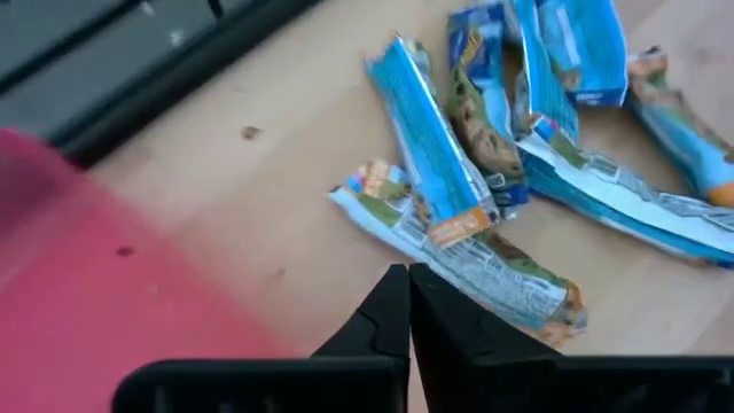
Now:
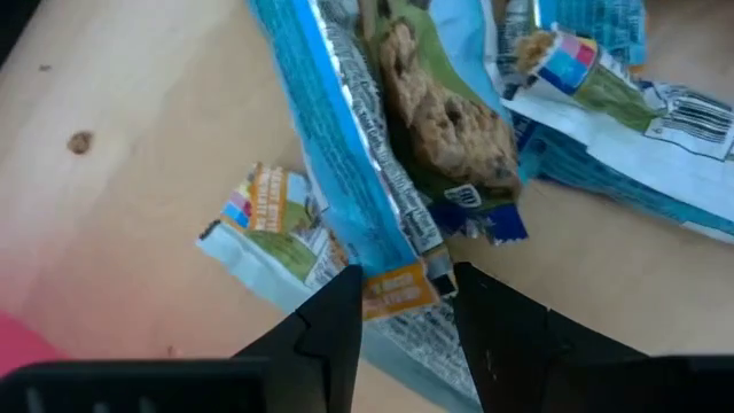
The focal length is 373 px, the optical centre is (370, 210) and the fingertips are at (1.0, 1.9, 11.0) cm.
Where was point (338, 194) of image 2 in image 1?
[430, 173]
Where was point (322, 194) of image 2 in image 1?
[418, 174]
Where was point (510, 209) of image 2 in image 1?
[520, 187]
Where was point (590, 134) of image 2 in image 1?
[555, 163]
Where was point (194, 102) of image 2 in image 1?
[331, 121]
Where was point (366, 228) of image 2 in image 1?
[446, 191]
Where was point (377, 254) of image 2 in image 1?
[451, 207]
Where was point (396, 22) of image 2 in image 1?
[468, 96]
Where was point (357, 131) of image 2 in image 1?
[448, 140]
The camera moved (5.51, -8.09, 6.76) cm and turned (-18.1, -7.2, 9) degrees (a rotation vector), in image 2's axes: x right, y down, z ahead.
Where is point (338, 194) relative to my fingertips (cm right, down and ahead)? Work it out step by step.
Same point in image 1: (430, 173)
Lens distortion: small
Without the rotation = (430, 173) rotated by (18.1, 7.2, -9) degrees = (470, 28)
Parallax in y = 28 - 194 = -166 px
Pixels from centre = 28 - 210 = -182 px
Depth = (focal length * move down - pixels from centre * move ahead) / parallax = (373 * (-8.09) - (-182) * 6.76) / (-166) = (-3017.57 - (-1230.32)) / (-166) = -1787.25 / (-166) = 10.8 cm
Right of the camera = (x - centre x) * depth / focal length = (338 - 370) * 10.8 / 373 = -0.9 cm
Down from the camera = (y - centre y) * depth / focal length = (194 - 210) * 10.8 / 373 = -0.5 cm
Offset = (right, down, depth) - fingertips = (-0.9, -0.5, 10.8) - (1.0, 1.9, 11.0) = (-1.9, -2.4, -0.2) cm
Would closing now pinch that exact spot? no
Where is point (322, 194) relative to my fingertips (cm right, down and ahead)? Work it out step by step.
Same point in image 1: (418, 174)
Lens distortion: small
Without the rotation = (418, 174) rotated by (18.1, 7.2, -9) degrees = (457, 32)
Parallax in y = 32 - 194 = -162 px
Pixels from centre = 32 - 210 = -178 px
Depth = (focal length * move down - pixels from centre * move ahead) / parallax = (373 * (-8.09) - (-178) * 6.76) / (-162) = (-3017.57 - (-1203.28)) / (-162) = -1814.29 / (-162) = 11.2 cm
Right of the camera = (x - centre x) * depth / focal length = (322 - 370) * 11.2 / 373 = -1.4 cm
Down from the camera = (y - centre y) * depth / focal length = (194 - 210) * 11.2 / 373 = -0.5 cm
Offset = (right, down, depth) - fingertips = (-1.4, -0.5, 11.2) - (1.0, 1.9, 11.0) = (-2.4, -2.4, 0.2) cm
Would closing now pinch that exact spot? no
